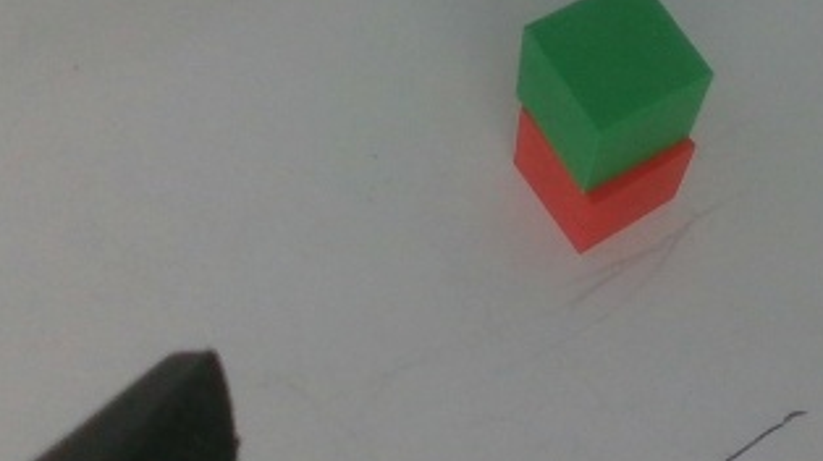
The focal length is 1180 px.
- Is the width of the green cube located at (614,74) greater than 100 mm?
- No.
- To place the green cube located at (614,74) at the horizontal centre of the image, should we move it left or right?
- Left.
